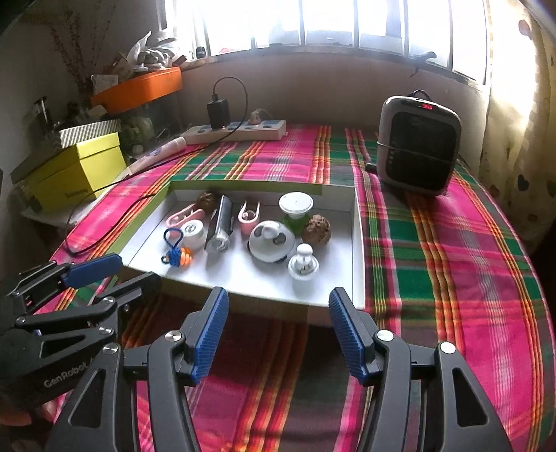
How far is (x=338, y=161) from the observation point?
1.196 ft

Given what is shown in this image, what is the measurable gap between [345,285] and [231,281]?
0.101 metres

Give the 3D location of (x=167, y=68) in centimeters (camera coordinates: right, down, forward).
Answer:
(-29.6, -43.2, 44.2)

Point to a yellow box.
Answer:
(77,170)

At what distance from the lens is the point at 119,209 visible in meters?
0.312

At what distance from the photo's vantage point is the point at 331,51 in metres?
0.439

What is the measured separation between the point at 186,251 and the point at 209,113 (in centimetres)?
38.9

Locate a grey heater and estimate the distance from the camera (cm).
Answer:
[419,144], 23.7 cm

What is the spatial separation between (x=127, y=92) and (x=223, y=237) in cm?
52.5

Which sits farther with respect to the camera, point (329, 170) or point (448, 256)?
point (329, 170)

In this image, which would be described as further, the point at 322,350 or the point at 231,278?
the point at 231,278

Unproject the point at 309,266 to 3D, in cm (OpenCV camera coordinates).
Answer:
(2.6, 3.4, 18.4)

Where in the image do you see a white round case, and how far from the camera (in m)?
(271, 243), 0.205 m

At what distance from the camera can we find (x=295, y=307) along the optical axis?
0.143 m

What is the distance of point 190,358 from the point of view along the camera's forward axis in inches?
2.59

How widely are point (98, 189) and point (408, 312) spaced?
0.533 meters

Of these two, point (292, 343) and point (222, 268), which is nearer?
point (292, 343)

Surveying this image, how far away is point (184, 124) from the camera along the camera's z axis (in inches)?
25.15

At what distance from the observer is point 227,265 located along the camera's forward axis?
211 millimetres

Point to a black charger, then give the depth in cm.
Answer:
(217, 114), 46.6 cm

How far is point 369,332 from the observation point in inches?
2.94
